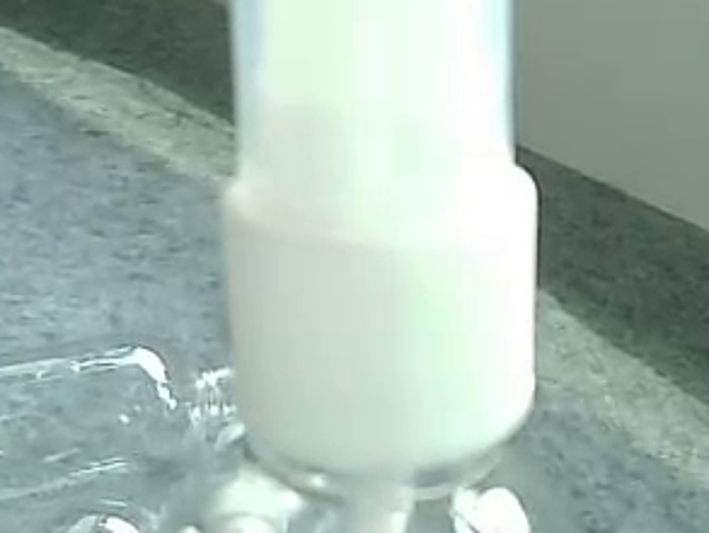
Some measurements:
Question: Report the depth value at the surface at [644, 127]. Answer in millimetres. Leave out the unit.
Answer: 474

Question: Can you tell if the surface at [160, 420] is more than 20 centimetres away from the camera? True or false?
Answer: True.

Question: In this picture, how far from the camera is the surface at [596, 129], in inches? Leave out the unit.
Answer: 19.2

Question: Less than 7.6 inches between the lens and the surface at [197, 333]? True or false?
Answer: False.

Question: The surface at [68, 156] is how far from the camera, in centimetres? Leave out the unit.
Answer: 42.5

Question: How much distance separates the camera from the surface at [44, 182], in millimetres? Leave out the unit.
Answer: 405

